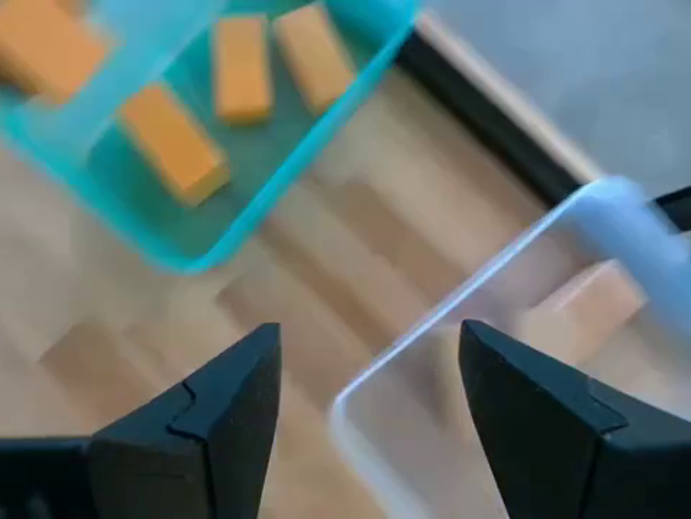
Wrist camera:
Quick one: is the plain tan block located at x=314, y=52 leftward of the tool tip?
Yes.
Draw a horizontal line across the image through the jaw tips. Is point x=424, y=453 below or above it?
Below.
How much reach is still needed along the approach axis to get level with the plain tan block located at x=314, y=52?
8.2 inches.
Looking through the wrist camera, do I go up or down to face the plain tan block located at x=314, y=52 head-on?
Up.
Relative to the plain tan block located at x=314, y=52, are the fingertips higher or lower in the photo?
Lower.
